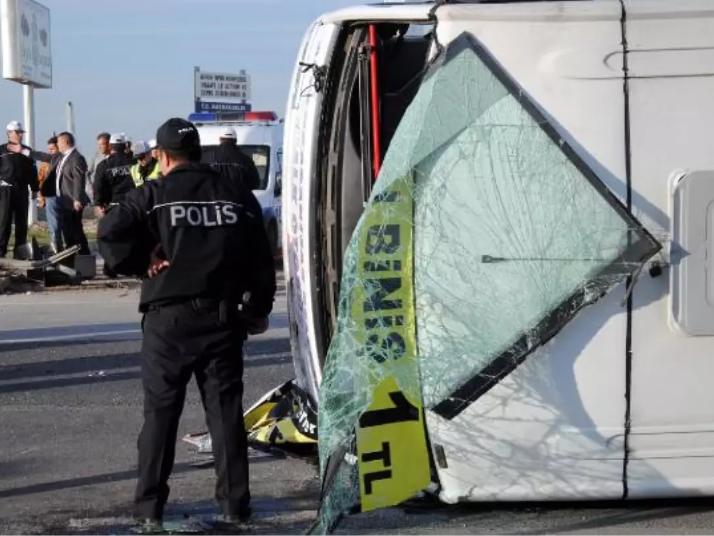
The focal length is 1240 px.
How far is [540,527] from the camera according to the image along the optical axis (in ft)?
18.1

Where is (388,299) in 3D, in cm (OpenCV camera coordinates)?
(13, 13, 502)

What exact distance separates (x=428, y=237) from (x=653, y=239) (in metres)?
0.91

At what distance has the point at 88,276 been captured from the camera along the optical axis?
1542 cm

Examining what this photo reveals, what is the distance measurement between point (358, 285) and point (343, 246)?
89cm

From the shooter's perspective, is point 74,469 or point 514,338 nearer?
point 514,338

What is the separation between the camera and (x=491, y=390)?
511 cm

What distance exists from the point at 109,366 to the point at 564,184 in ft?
17.8

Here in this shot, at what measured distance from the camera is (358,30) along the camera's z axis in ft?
18.4

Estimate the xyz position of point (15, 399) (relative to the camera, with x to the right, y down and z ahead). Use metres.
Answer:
(-2.33, 0.89, 8.44)

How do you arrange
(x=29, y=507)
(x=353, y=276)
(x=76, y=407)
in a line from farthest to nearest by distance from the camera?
(x=76, y=407) > (x=29, y=507) > (x=353, y=276)

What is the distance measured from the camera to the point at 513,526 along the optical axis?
5540 millimetres

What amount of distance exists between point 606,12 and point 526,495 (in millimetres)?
2032

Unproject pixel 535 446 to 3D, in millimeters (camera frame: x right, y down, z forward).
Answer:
(746, 744, 5193)

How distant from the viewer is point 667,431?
518cm

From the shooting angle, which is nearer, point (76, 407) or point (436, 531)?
point (436, 531)

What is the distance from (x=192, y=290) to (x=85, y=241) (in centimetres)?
1180

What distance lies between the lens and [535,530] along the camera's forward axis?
549 centimetres

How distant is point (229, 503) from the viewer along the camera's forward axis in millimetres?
5529

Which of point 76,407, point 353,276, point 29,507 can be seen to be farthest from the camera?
point 76,407

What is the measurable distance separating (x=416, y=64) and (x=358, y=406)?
6.61 ft

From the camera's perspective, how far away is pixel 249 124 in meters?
19.4

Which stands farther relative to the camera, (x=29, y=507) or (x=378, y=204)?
(x=29, y=507)
